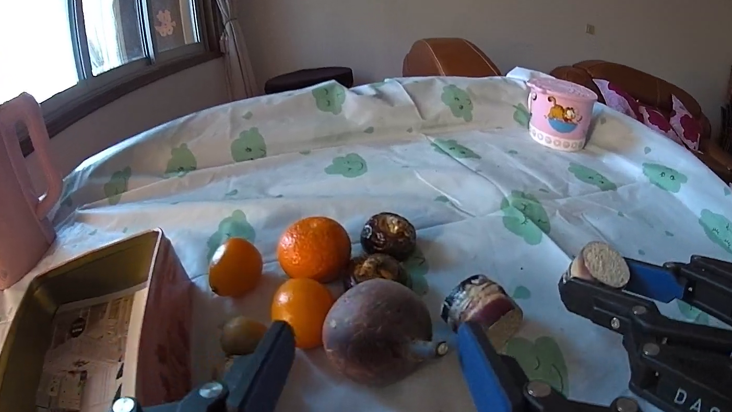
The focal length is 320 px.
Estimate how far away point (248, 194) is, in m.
0.296
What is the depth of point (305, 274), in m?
0.182
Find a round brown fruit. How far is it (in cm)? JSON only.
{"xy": [376, 332], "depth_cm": 12.2}
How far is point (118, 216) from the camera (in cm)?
27.4
